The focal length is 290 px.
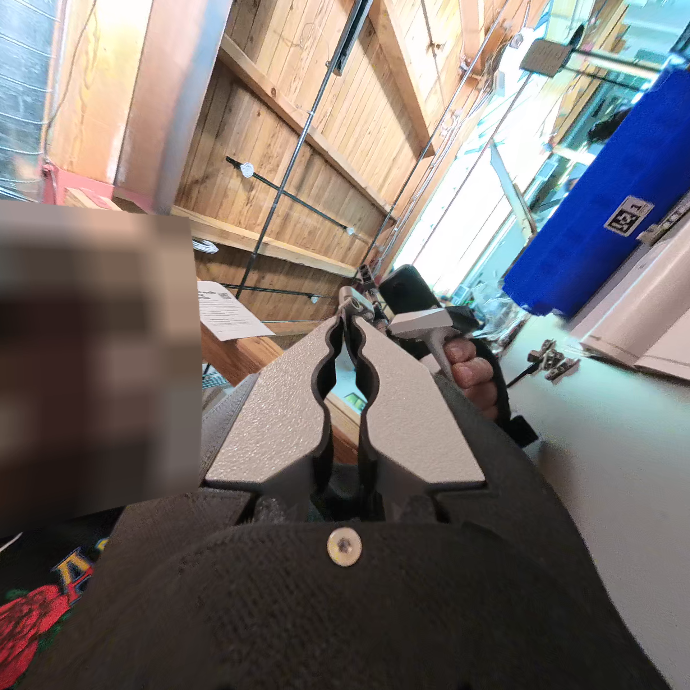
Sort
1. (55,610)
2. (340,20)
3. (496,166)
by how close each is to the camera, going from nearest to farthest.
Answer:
(55,610), (496,166), (340,20)

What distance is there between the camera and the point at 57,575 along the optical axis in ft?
0.764

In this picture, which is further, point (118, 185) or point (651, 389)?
point (118, 185)

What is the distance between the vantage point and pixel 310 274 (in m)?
4.688

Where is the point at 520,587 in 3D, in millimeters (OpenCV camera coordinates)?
(27, 38, 45)

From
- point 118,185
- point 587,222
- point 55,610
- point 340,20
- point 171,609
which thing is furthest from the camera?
point 340,20

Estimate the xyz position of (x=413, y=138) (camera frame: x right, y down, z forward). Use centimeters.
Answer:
(111.1, -334.6, 470.0)

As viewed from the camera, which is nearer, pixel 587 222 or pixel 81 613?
pixel 81 613

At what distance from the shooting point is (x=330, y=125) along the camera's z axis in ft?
10.839

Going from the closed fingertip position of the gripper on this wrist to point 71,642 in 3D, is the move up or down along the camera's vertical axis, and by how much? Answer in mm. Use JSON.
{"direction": "down", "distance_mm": 58}

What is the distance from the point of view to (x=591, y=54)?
10.362 ft

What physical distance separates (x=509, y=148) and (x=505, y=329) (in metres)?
5.694

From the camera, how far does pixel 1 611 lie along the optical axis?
0.204 metres

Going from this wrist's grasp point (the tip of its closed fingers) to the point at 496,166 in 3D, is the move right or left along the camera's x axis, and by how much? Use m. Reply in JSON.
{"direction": "right", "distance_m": 0.690}

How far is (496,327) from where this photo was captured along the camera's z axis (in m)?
0.925

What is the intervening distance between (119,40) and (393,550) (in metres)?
2.268

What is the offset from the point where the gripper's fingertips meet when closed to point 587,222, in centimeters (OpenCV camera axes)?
(31.2, -14.4, 22.0)

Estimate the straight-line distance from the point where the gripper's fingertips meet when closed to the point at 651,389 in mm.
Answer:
166

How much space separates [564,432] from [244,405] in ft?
0.725

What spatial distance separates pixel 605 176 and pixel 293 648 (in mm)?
522

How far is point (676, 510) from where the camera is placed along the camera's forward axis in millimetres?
98

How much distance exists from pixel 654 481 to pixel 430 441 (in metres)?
0.113

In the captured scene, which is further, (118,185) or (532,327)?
(118,185)

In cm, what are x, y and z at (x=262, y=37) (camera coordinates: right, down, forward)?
(-65.0, -243.6, 229.1)

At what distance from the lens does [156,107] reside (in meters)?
1.508

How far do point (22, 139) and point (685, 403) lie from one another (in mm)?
1966

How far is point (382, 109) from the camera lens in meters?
3.776
